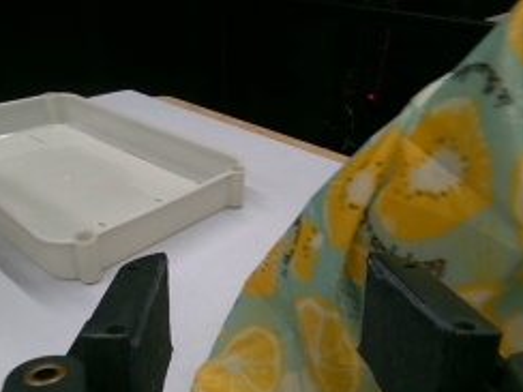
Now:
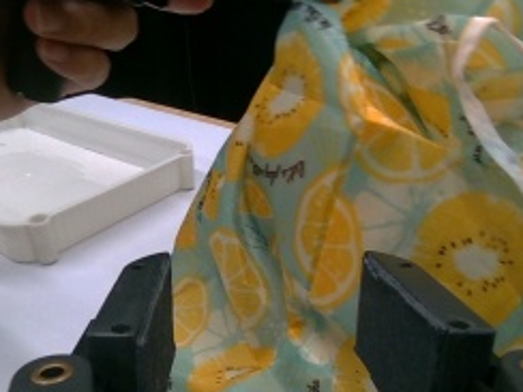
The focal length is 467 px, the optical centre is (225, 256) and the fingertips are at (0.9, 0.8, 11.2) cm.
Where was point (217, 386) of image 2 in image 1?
out of view
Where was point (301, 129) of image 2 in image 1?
[450, 222]
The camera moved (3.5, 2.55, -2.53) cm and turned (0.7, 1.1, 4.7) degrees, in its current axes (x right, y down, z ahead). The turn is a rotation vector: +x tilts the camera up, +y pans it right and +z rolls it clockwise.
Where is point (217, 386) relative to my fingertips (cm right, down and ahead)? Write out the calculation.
In image 1: out of view, so can't triangulate
Depth: about 19.4 cm
Right of the camera = (x - centre x) * depth / focal length = (217 - 225) * 19.4 / 467 = -0.3 cm
Down from the camera = (y - centre y) * depth / focal length = (386 - 256) * 19.4 / 467 = 5.4 cm
From the fingertips = (right, down, depth) - fingertips = (-0.3, 5.4, 19.4) - (0.9, 0.8, 11.2) = (-1.2, 4.6, 8.2) cm
If I closed now, would that point be between the fingertips? no
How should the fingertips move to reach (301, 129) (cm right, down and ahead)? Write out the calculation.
In image 1: (450, 222)
Lens distortion: small
Without the rotation = (450, 222) rotated by (-0.7, -1.1, -4.7) degrees = (436, 210)
Disparity in x = 436 - 301 = 135 px
Pixels from centre = 436 - 225 = 211 px
Depth = (focal length * move right - pixels from centre * move ahead) / disparity = (467 * 3.5 - 211 * (-2.53)) / 135 = (1634.5 - (-533.83)) / 135 = 2168.33 / 135 = 16.1 cm
Right of the camera = (x - centre x) * depth / focal length = (301 - 225) * 16.1 / 467 = 2.6 cm
Down from the camera = (y - centre y) * depth / focal length = (129 - 256) * 16.1 / 467 = -4.4 cm
From the fingertips = (right, down, depth) - fingertips = (2.6, -4.4, 16.1) - (0.9, 0.8, 11.2) = (1.7, -5.2, 4.9) cm
If I closed now, would that point be between the fingertips? no
